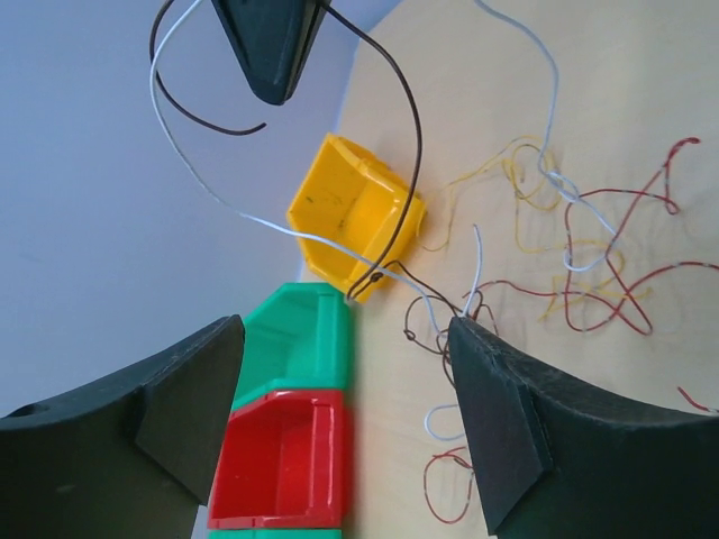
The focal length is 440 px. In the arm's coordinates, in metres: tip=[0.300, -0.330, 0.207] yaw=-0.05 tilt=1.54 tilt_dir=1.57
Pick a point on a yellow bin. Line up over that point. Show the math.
Yellow bin: at (351, 197)
Where the gripper would land: (636, 417)
Gap right in the picture ~ -0.229 m
Gap up in the picture ~ 0.338 m
Picture right, in the arm's axes = (cos(yaw), sin(yaw)) = (cos(-0.05), sin(-0.05)) = (0.999, -0.050)
Picture up, in the arm's axes = (-sin(yaw), cos(yaw)) = (0.050, 0.999)
Move = gap right * picture right + gap up * picture up = -0.229 * (0.999, -0.050) + 0.338 * (0.050, 0.999) = (-0.212, 0.349) m
Target = tip + move = (0.300, -0.330) + (-0.212, 0.349) = (0.088, 0.019) m
Distance to move = sqrt((-0.212)**2 + 0.349**2) = 0.408 m
Lined up before the move (within 0.02 m)? 0.408 >= 0.02, so no
